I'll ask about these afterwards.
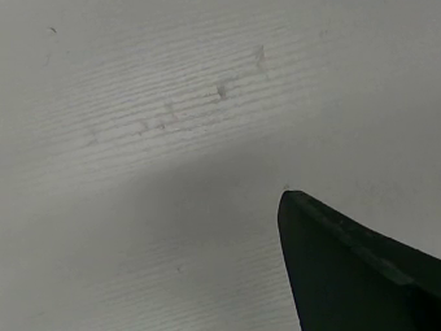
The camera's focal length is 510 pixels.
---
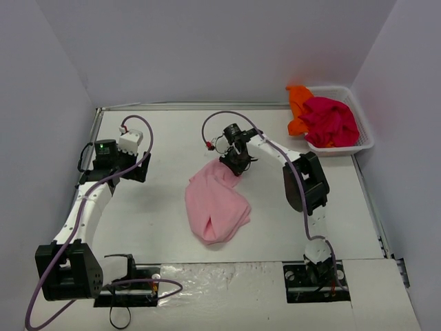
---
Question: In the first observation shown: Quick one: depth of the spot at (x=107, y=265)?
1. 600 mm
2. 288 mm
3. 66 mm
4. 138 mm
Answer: 2

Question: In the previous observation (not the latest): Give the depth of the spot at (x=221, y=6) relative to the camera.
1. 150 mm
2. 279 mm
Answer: 2

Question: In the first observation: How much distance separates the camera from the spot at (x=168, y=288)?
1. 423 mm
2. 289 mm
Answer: 2

